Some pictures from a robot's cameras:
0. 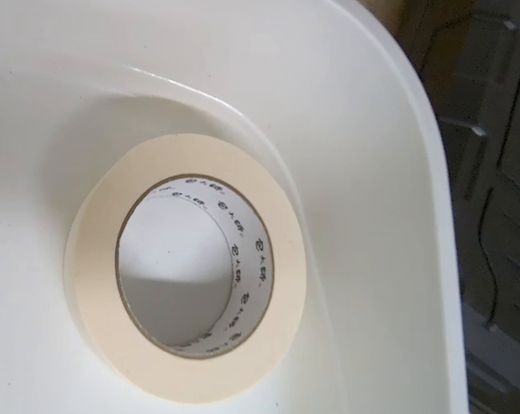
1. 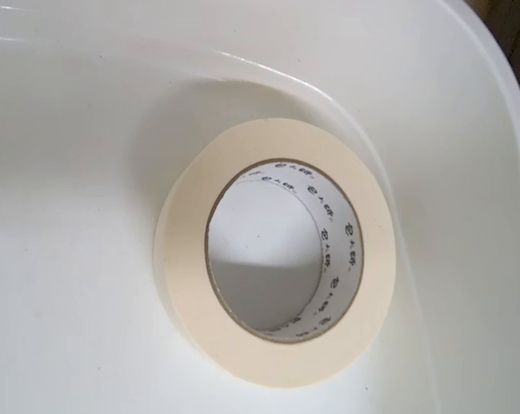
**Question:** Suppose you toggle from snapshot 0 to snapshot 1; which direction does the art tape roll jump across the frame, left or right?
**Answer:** right

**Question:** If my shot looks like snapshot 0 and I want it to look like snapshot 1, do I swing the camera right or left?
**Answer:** left

